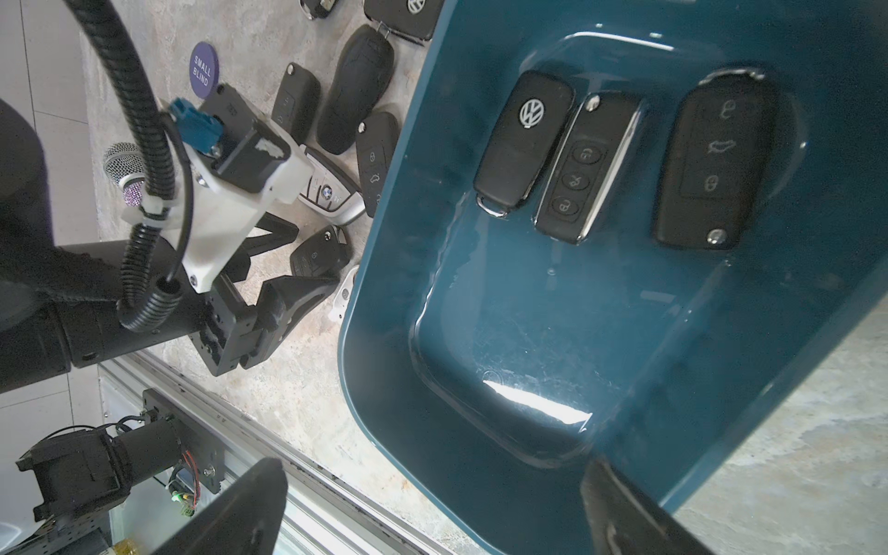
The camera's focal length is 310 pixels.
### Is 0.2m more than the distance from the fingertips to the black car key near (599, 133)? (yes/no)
yes

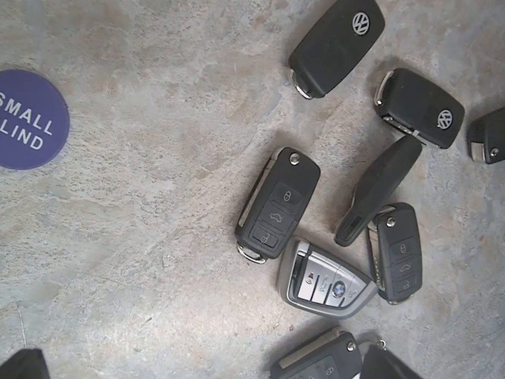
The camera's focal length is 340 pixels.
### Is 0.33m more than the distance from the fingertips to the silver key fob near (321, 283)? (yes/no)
yes

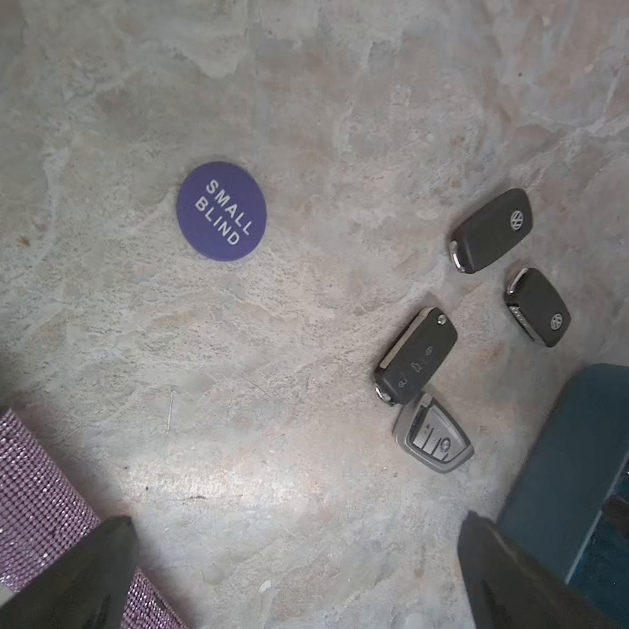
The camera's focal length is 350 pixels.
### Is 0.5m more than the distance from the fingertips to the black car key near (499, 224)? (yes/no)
yes

